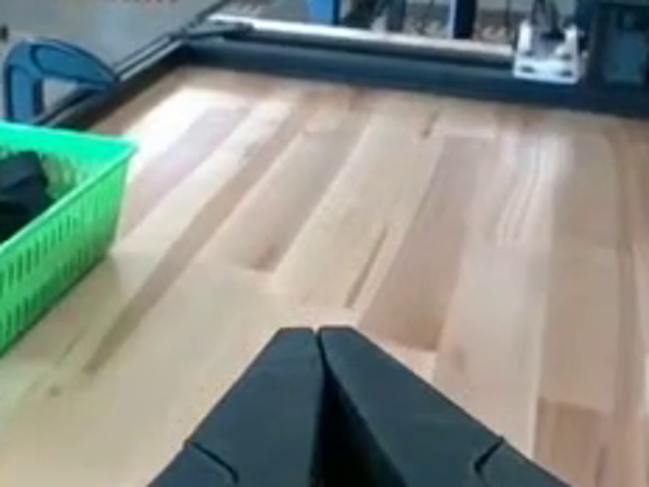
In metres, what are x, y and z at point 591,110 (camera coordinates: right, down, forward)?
(0.206, -0.104, 0.724)

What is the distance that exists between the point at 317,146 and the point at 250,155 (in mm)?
49

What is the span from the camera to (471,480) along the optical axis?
0.070 metres

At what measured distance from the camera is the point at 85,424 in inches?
13.65

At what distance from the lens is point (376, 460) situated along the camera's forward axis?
77 mm

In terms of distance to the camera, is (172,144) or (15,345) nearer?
(15,345)

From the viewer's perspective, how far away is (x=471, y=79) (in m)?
0.738

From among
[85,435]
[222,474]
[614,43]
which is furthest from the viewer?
[614,43]

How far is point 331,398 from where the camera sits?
0.087 m

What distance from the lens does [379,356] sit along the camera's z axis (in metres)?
0.097

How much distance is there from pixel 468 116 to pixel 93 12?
401.7cm

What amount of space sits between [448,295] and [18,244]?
0.209 meters

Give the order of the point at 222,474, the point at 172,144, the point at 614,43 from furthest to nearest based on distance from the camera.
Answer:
the point at 614,43 > the point at 172,144 > the point at 222,474

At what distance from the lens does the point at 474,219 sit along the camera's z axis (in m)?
0.536

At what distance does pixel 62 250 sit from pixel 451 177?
0.897ft

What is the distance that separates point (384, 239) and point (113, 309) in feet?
0.524

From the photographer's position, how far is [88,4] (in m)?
4.473

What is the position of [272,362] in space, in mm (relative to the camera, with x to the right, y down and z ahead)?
(-6, 12, 94)

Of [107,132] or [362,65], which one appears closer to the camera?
[107,132]

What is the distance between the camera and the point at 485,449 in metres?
0.075

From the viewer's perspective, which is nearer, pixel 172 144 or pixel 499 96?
pixel 172 144

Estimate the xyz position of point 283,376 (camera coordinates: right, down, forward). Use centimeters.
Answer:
(-0.4, 1.3, 9.0)

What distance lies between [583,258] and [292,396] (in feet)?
1.437
